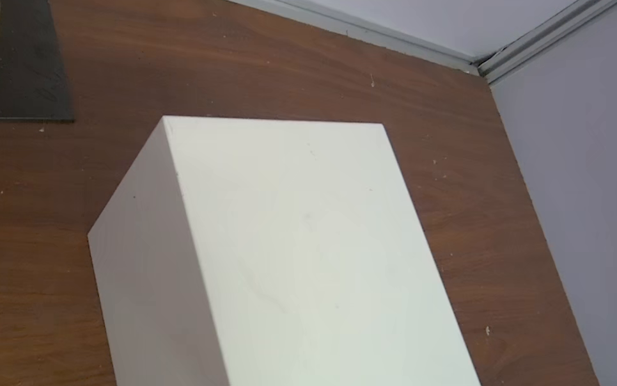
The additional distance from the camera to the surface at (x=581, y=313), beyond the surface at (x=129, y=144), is 40.5 cm.
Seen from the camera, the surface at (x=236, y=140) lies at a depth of 20.8 cm.
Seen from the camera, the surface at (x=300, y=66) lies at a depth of 52.6 cm.
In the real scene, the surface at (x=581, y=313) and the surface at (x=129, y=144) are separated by 69.4 cm, point to point.
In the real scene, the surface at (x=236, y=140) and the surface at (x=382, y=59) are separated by 48.3 cm, point to point.
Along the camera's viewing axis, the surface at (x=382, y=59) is 65.2 cm out.
